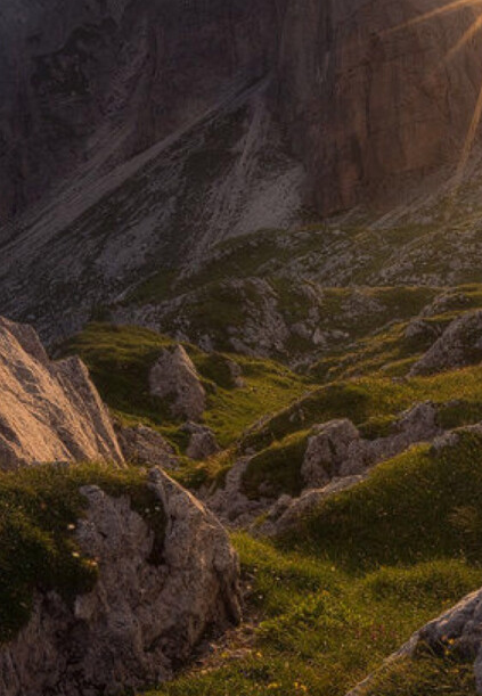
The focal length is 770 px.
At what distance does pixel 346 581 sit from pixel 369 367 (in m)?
34.6

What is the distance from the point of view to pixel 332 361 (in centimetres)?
6078

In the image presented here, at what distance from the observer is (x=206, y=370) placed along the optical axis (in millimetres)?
55632

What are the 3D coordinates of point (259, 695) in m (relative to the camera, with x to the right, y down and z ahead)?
(0.30, 5.34, 12.06)

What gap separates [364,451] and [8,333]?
1390 centimetres

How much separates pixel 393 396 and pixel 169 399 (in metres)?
17.9

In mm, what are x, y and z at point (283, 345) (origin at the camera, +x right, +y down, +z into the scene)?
(3929, -182, 69461)

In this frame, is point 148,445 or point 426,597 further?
point 148,445

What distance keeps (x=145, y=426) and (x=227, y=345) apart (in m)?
29.7

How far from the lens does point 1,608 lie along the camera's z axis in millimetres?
11474

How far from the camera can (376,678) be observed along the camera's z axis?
32.6 ft

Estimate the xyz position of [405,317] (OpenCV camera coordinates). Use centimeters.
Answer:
(1567, -288, 7228)

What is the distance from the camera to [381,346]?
184ft

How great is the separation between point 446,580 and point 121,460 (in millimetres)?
16991

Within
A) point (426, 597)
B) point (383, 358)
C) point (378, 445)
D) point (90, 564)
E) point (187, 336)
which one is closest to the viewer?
point (90, 564)

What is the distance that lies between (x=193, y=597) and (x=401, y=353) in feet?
127

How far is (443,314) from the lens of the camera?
55425 millimetres

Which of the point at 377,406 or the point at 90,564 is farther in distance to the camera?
the point at 377,406

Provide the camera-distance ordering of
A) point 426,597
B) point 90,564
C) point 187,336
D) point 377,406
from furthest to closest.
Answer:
point 187,336 → point 377,406 → point 426,597 → point 90,564

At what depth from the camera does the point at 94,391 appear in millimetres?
31432

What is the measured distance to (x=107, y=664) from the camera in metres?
12.4

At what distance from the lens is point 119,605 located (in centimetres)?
1296

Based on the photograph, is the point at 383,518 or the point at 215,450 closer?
the point at 383,518
